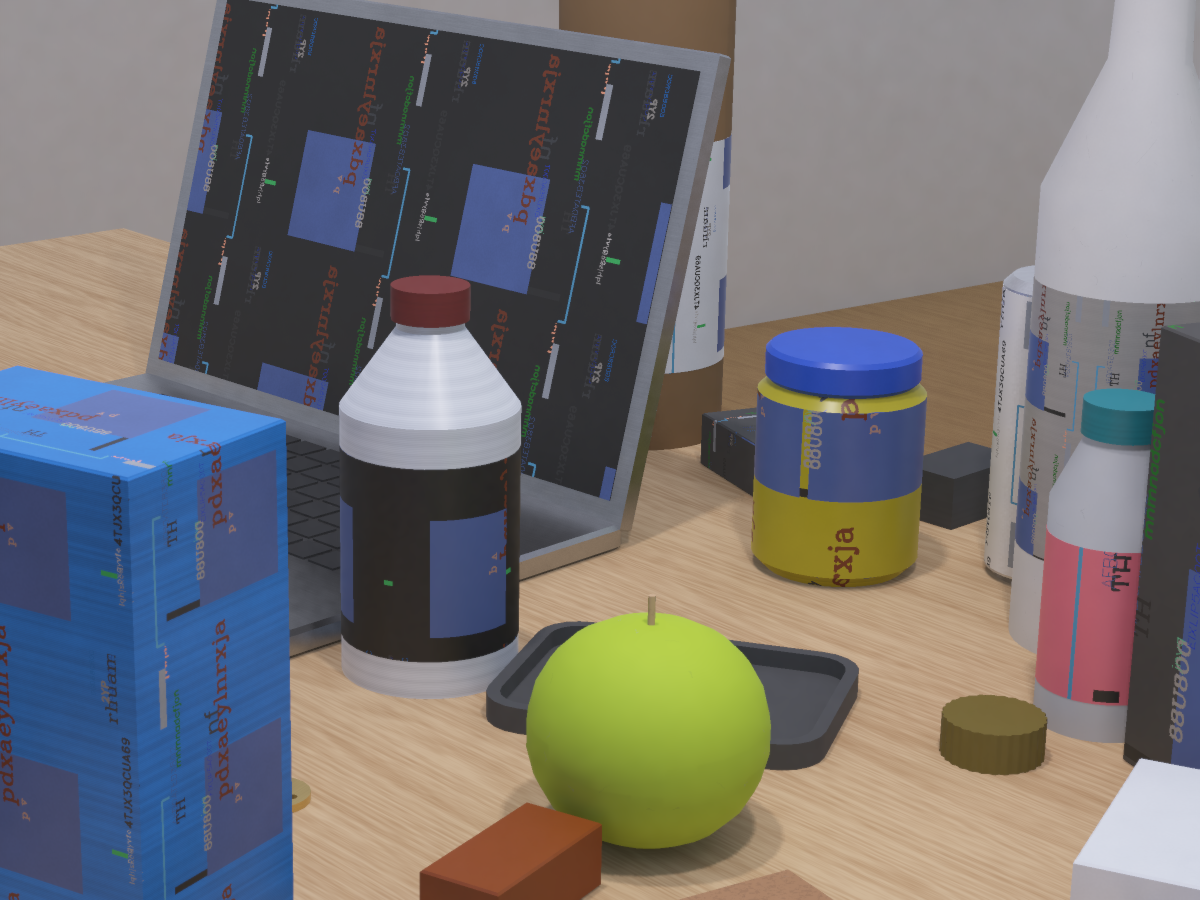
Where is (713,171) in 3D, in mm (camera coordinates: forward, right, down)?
(1249, 56, -138)

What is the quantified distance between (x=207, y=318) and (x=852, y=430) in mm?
409

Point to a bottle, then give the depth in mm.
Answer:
(429,505), 938 mm

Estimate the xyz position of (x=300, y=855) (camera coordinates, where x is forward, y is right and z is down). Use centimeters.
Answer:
(83.3, -9.9, 13.4)

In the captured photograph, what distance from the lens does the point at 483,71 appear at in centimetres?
119.9

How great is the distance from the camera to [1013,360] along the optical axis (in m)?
1.069

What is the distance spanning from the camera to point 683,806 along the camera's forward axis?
0.810 m

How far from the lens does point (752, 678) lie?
831 mm

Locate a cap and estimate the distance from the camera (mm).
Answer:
(993, 734), 902 mm

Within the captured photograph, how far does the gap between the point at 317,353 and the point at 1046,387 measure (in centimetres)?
41.8

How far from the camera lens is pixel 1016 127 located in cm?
442.0

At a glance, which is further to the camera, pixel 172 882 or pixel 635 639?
pixel 635 639

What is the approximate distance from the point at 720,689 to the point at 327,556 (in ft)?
1.000

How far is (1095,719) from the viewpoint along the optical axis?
933 mm

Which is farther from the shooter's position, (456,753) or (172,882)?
(456,753)

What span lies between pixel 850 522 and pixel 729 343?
2968 mm

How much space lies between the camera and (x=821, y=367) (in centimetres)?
106.0

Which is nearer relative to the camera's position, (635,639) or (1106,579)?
(635,639)

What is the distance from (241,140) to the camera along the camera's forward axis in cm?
131.2
